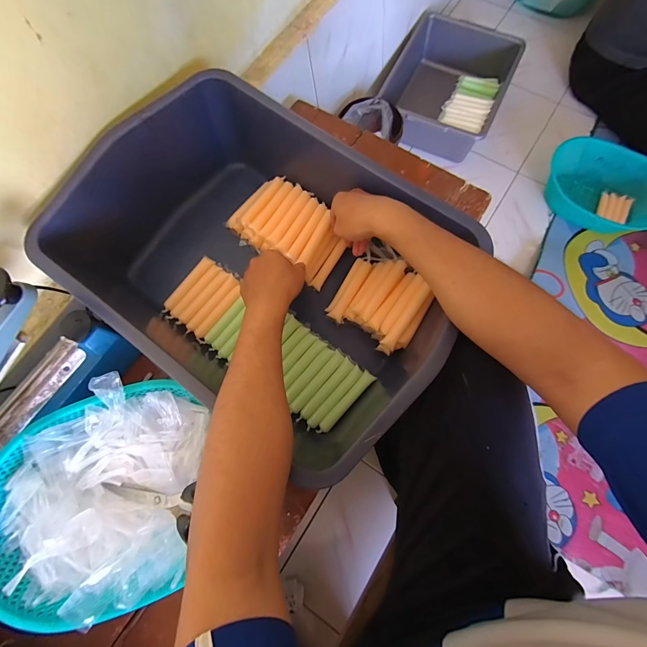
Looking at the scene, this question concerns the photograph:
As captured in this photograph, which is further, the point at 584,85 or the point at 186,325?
the point at 584,85

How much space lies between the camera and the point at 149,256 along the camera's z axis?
21.15 inches

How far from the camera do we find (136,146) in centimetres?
45.0

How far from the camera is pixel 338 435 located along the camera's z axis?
0.449m

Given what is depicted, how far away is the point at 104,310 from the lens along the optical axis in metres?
0.368

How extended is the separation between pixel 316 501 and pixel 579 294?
2.646 feet

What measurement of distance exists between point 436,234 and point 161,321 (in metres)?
0.414

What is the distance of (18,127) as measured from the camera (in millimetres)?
362

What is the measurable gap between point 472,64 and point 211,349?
119.5 cm

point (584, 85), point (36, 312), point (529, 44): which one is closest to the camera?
point (36, 312)

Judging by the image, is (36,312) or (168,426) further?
(36,312)

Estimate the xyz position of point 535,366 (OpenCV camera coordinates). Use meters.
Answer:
(0.199, 0.041, 0.298)

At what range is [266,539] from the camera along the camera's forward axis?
25.1cm

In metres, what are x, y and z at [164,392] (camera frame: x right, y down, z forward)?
(-0.199, 0.086, 0.398)

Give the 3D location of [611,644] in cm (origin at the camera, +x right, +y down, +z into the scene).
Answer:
(18.4, 20.6, 20.3)

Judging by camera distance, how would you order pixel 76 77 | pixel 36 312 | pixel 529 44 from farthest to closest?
pixel 529 44
pixel 36 312
pixel 76 77

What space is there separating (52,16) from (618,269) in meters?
1.186

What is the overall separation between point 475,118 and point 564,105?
398 mm

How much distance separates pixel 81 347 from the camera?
42.3 cm

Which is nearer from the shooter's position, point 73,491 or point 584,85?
point 73,491

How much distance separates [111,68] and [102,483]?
1.758 feet

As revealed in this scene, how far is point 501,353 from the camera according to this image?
1.039 ft

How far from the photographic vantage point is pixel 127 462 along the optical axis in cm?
40.0
